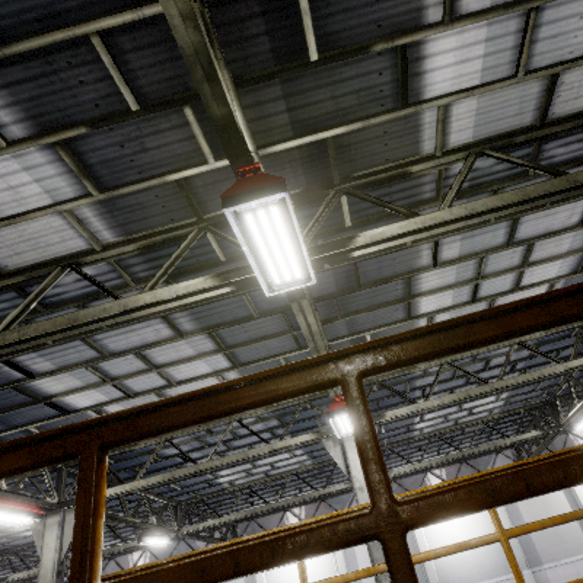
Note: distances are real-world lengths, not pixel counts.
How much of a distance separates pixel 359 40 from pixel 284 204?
1.93m

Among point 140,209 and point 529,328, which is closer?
point 529,328

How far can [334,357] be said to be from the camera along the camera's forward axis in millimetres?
1789

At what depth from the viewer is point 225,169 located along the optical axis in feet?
18.6

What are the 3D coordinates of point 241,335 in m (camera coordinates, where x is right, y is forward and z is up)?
(-0.97, 9.38, -0.81)

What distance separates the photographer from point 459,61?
16.1ft

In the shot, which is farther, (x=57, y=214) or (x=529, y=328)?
(x=57, y=214)

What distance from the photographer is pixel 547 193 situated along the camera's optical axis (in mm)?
5347

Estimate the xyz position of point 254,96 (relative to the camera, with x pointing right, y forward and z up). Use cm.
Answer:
(-40, 486, 213)

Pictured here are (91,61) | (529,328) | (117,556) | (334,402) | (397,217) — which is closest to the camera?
(529,328)

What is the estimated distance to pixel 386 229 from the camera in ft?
18.4

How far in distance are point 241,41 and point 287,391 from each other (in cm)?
380

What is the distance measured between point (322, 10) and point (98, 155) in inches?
114

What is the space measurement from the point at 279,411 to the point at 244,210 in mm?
10168

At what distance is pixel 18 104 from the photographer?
14.8 ft

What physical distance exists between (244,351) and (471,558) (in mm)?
19700

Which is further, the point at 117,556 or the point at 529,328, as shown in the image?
the point at 117,556

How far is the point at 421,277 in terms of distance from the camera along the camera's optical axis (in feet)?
28.9

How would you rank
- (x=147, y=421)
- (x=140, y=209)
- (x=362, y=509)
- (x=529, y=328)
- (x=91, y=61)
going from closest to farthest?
1. (x=529, y=328)
2. (x=147, y=421)
3. (x=91, y=61)
4. (x=362, y=509)
5. (x=140, y=209)

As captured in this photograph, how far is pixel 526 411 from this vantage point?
19398mm

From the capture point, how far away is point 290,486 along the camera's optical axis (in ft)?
71.8

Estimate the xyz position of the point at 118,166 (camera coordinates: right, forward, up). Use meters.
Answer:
(-2.00, 5.36, 1.47)

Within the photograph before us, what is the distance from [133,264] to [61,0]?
12.4 ft
